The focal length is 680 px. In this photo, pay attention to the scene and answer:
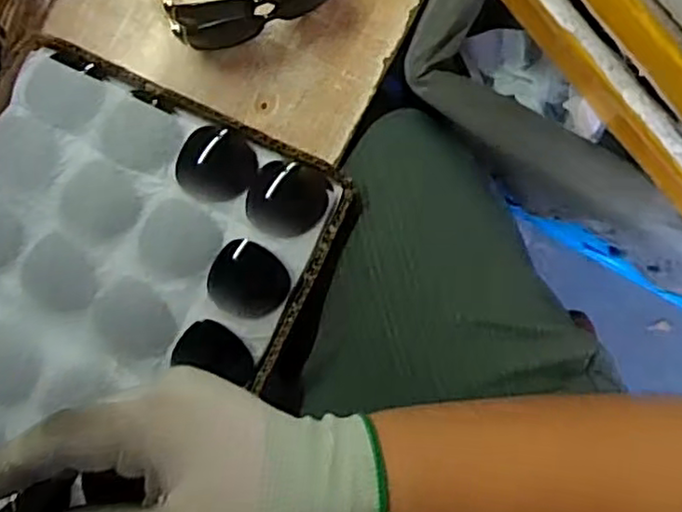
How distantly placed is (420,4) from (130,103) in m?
0.244

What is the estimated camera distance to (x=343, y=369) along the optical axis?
0.527 m

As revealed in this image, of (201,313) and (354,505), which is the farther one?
(201,313)

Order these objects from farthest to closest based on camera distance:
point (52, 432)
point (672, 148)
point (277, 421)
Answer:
point (672, 148) > point (277, 421) > point (52, 432)

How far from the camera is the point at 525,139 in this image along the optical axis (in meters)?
0.542

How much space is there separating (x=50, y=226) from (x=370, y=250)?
242 millimetres

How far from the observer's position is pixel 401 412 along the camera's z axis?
332 mm

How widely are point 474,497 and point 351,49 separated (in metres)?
0.362

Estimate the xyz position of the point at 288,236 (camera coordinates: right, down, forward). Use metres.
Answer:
(-0.040, -0.016, 0.512)

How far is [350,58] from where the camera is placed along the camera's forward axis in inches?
21.42

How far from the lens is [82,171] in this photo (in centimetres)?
51.8

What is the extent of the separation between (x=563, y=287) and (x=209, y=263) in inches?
39.04

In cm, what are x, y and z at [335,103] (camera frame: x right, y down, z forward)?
(-0.5, -12.5, 54.5)

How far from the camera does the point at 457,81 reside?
532 millimetres

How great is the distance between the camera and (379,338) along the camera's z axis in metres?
0.512

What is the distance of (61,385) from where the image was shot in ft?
1.713

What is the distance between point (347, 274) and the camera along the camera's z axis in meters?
0.521

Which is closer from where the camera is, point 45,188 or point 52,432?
point 52,432

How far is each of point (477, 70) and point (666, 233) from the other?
208 millimetres

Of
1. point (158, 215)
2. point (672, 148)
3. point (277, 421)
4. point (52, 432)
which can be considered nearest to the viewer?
point (52, 432)

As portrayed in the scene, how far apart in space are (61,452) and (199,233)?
253 millimetres

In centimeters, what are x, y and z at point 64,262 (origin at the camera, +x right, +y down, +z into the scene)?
(-20.9, 0.3, 52.1)

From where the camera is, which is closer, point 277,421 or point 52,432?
point 52,432
